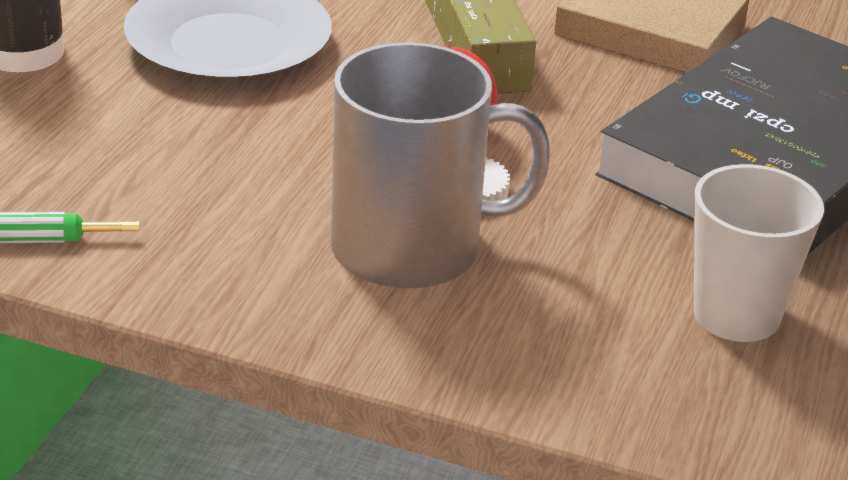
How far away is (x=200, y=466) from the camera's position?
84.08 inches

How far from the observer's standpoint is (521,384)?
0.920 m

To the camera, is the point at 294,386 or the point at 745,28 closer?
the point at 294,386

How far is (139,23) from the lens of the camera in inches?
46.73

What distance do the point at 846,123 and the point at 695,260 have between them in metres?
0.198

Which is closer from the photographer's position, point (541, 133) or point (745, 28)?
point (541, 133)

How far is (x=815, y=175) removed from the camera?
3.411ft

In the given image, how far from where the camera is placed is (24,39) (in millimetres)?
1141

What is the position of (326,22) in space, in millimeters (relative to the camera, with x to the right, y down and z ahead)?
(-67, -150, 1196)

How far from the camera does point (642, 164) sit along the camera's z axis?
1.061 meters

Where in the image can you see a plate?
[227,34]

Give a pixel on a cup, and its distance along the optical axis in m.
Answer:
(748,262), 0.918 m

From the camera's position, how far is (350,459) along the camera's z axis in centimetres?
215.9

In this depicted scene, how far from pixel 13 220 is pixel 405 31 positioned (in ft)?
1.150

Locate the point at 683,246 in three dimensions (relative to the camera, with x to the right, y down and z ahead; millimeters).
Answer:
(154, 4, 1030)

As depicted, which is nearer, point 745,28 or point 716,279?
point 716,279

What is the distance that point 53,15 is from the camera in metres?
1.148

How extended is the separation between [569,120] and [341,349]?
0.282 metres

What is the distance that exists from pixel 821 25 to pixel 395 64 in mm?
412
